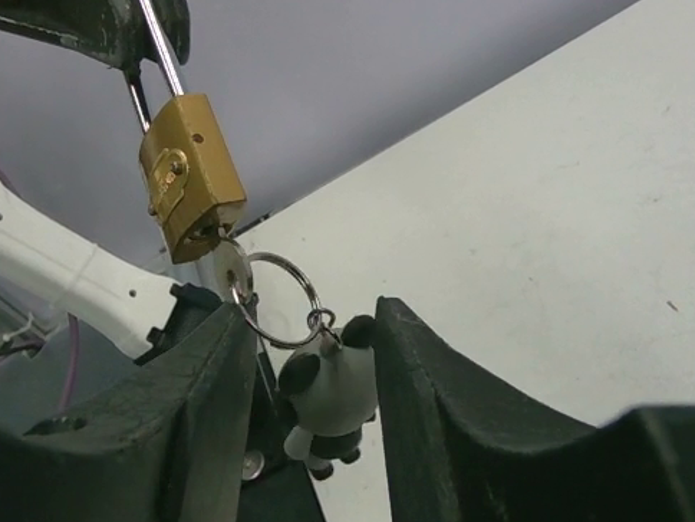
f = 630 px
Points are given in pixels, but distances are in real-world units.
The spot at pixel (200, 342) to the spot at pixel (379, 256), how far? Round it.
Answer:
24 inches
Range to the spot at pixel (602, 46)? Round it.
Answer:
31 inches
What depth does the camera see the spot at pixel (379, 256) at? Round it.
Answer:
28 inches
